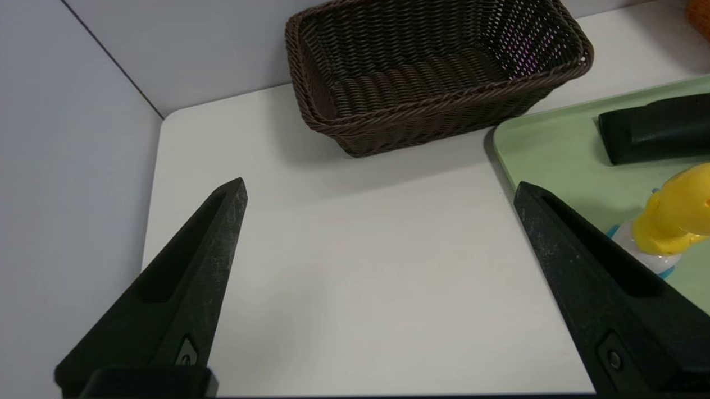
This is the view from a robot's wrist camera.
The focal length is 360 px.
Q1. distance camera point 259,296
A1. 376mm

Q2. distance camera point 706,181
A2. 252mm

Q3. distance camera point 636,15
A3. 515mm

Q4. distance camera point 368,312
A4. 352mm

